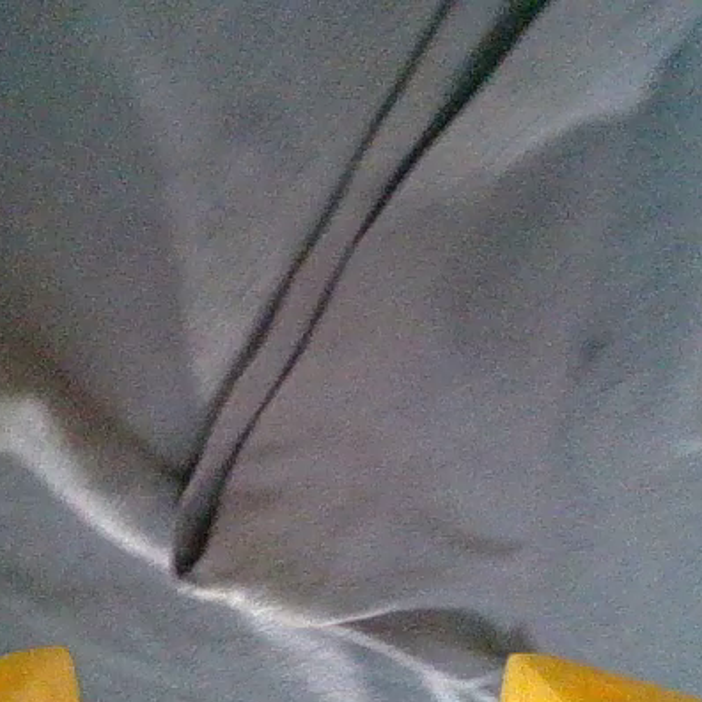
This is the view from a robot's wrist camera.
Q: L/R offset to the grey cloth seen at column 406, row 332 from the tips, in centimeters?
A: right 2.4 centimeters
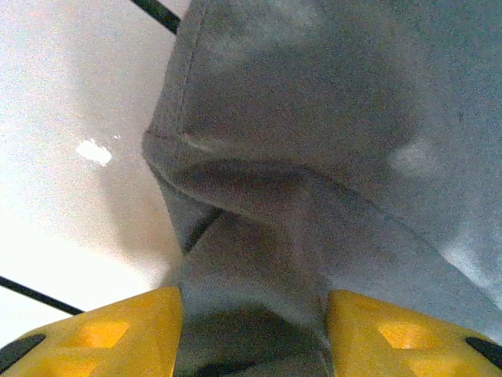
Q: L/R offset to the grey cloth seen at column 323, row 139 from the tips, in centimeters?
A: right 1.9 centimeters
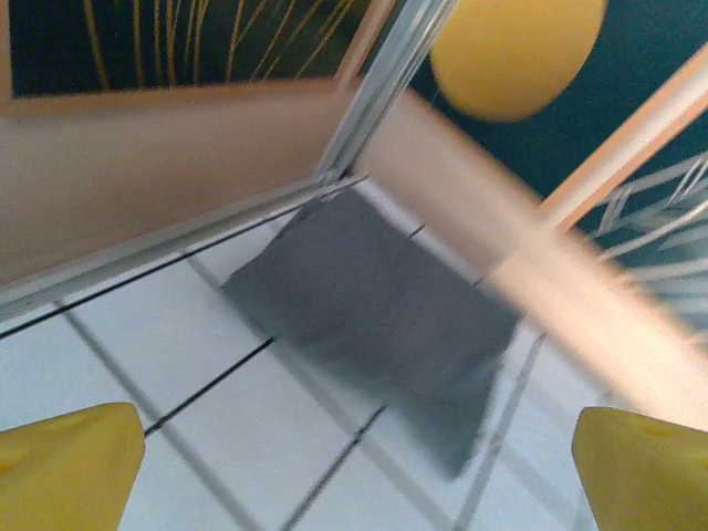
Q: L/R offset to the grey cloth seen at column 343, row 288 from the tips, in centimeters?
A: left 1.0 centimeters
